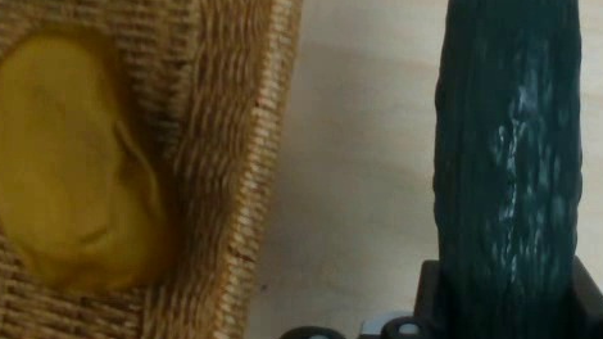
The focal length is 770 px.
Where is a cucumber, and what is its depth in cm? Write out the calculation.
Location: (508, 135)
Edge pixels: (435, 162), (580, 162)
Size in the image = 580 - 435 = 145 px
Real size ≈ 3.2 cm
Distance from the camera = focal length · real size / size in the image = 770 · 3.2 / 145 = 17.0 cm
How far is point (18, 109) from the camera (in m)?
0.25
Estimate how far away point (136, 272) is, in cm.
26.2
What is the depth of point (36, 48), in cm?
25.4
